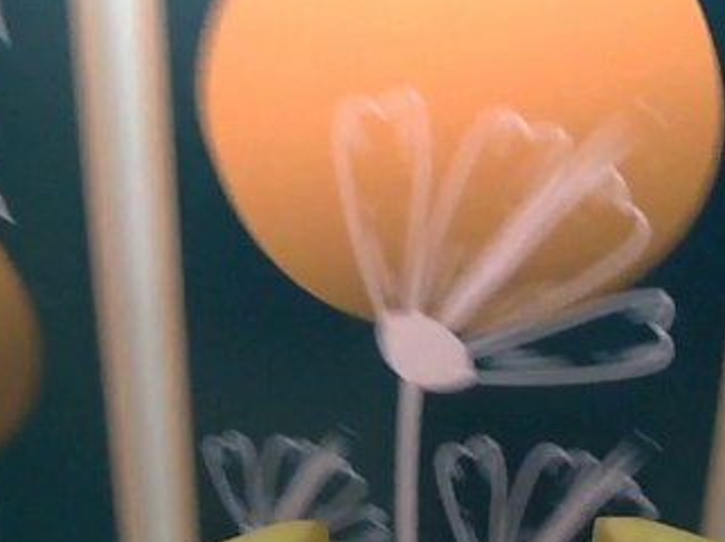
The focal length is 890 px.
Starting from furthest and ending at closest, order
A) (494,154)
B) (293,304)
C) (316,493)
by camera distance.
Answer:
(316,493) > (293,304) > (494,154)

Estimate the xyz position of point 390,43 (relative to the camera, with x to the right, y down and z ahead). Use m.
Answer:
(0.015, -0.114, 0.443)

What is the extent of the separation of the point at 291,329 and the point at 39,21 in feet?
0.68

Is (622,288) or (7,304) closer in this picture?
(622,288)

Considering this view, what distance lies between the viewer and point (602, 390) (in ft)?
1.62

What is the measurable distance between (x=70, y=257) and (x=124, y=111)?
8.9 cm

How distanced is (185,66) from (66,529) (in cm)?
29.6

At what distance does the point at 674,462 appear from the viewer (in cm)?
50.6

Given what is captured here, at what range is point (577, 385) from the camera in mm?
496

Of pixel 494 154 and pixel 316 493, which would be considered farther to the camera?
pixel 316 493

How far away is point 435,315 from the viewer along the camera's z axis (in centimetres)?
49.0

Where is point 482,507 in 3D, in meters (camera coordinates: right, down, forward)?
(0.072, 0.140, 0.528)

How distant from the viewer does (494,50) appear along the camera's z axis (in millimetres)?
438

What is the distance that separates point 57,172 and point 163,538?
0.760ft

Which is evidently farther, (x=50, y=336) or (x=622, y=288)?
(x=50, y=336)

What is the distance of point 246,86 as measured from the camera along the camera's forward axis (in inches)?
18.04

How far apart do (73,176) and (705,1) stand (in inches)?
13.31

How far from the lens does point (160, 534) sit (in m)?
0.56

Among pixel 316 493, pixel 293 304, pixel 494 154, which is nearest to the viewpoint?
pixel 494 154

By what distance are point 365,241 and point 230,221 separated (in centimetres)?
7.3

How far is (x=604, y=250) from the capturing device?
0.47m

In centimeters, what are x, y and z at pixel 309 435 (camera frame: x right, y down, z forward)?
(-3.0, 9.5, 52.3)

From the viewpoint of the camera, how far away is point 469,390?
0.50 m
